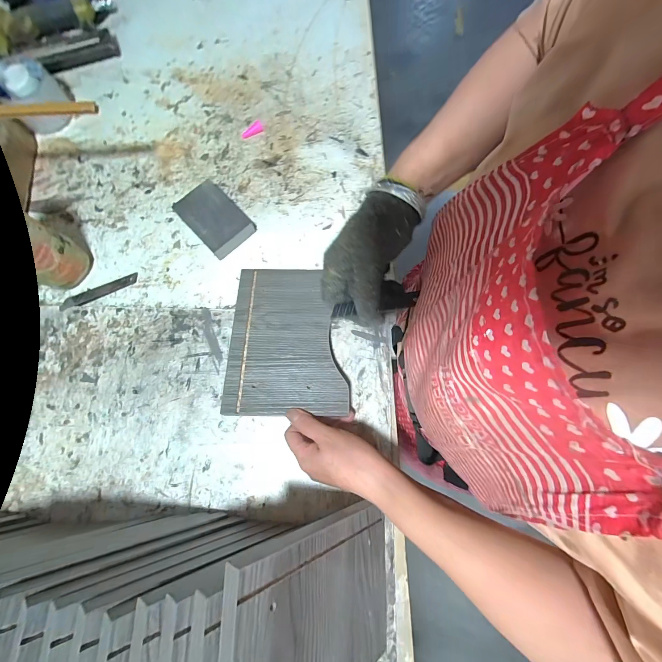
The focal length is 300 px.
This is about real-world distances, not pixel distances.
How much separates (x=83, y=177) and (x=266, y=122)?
0.985 ft

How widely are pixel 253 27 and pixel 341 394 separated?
0.674 m

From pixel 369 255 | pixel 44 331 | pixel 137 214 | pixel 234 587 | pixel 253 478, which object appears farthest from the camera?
pixel 137 214

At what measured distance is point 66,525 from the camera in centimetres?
34.9

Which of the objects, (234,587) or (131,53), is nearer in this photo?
(234,587)

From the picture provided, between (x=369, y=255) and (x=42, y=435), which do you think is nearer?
(x=369, y=255)

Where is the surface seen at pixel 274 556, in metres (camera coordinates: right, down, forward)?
(-0.041, 0.167, 0.224)

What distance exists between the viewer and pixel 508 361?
0.136m

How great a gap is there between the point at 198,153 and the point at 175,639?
22.60 inches

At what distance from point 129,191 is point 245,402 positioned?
38.6 centimetres

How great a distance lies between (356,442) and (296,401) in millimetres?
84

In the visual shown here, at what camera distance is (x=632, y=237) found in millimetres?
126

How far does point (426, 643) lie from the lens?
1.149 m

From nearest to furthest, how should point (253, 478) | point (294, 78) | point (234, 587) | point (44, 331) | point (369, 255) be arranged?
1. point (234, 587)
2. point (369, 255)
3. point (253, 478)
4. point (44, 331)
5. point (294, 78)

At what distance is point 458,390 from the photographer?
177 mm

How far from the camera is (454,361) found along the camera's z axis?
17.5 cm

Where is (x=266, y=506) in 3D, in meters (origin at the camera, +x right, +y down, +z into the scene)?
(-0.076, 0.206, 0.356)

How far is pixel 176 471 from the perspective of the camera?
0.364m

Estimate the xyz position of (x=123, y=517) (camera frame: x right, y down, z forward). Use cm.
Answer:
(-23.8, 21.5, 34.9)

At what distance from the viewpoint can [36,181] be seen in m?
0.478

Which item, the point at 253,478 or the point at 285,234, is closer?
the point at 253,478

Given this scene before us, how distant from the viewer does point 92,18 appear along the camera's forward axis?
0.524 m

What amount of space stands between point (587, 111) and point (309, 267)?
1.103 ft
